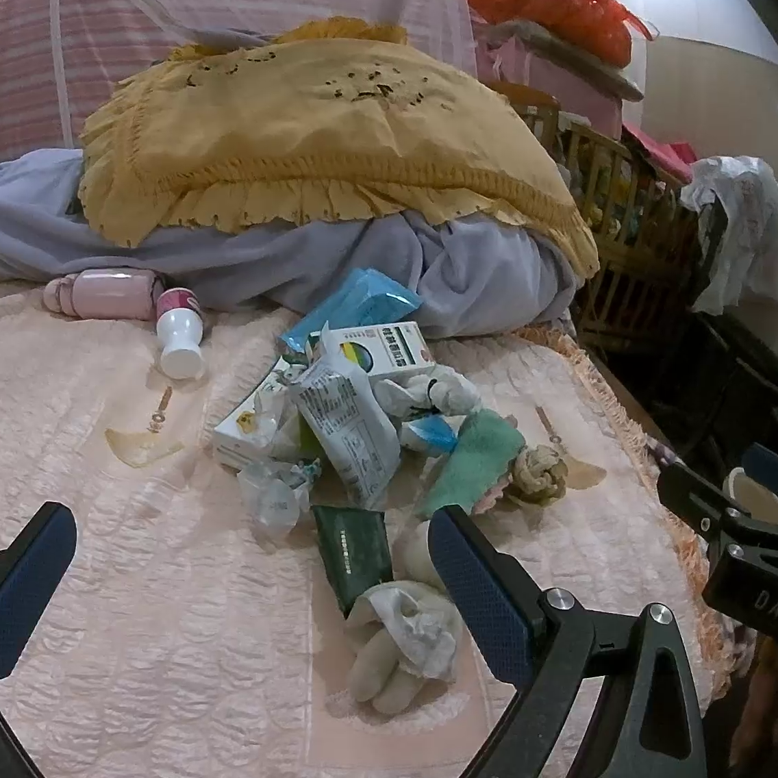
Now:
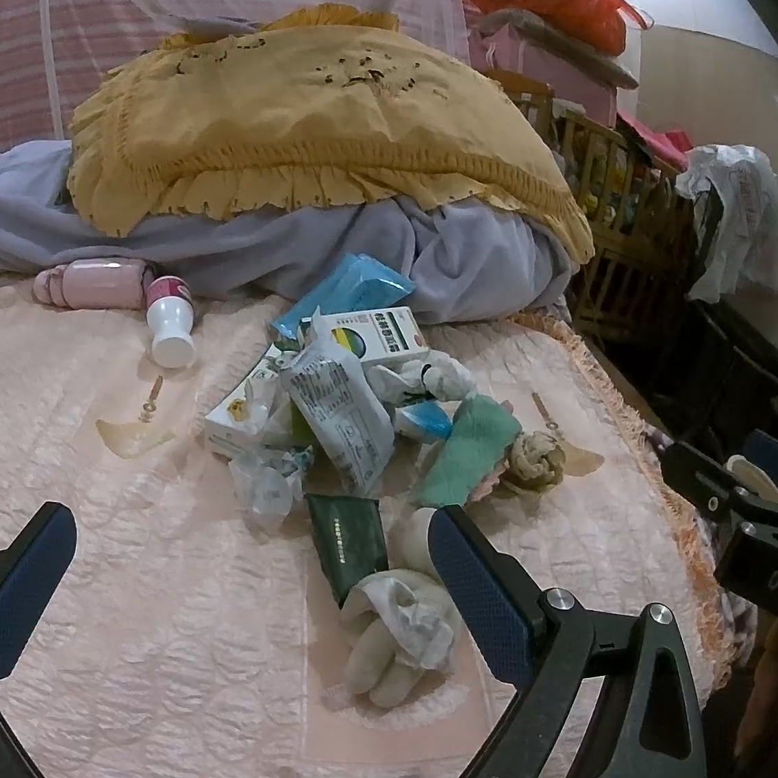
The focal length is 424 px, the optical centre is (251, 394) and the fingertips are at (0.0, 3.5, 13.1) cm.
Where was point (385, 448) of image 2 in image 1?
[391, 461]
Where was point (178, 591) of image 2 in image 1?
[185, 598]
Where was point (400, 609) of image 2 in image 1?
[404, 619]
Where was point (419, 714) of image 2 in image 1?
[421, 721]
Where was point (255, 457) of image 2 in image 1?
[263, 468]
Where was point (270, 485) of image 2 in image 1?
[278, 496]
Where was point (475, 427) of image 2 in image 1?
[479, 441]
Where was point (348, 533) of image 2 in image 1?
[354, 543]
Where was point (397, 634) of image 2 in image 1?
[400, 642]
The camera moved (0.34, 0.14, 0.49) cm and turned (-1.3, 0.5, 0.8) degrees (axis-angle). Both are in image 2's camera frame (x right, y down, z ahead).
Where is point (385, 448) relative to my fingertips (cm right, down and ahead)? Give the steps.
Same point in image 1: (391, 461)
Lens distortion: small
Without the rotation = (391, 461) rotated by (1.3, -0.5, -0.8) degrees = (387, 449)
Parallax in x = 387 − 385 = 2 px, too small to triangulate
Estimated depth ≈ 28.9 cm
Right of the camera ≈ 9.5 cm
Down from the camera ≈ 3.9 cm
From the fingertips = (right, down, depth) − fingertips = (9.5, 3.9, 28.9) − (0.0, 3.5, 13.1) = (9.5, 0.4, 15.8) cm
Is that point where the fingertips would close? no
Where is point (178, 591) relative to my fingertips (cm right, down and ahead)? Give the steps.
Same point in image 1: (185, 598)
Lens distortion: too large to triangulate
Estimated depth ≈ 23.2 cm
Right of the camera ≈ -4.4 cm
Down from the camera ≈ 11.8 cm
From the fingertips = (right, down, depth) − fingertips = (-4.4, 11.8, 23.2) − (0.0, 3.5, 13.1) = (-4.4, 8.3, 10.1) cm
Is that point where the fingertips would close? no
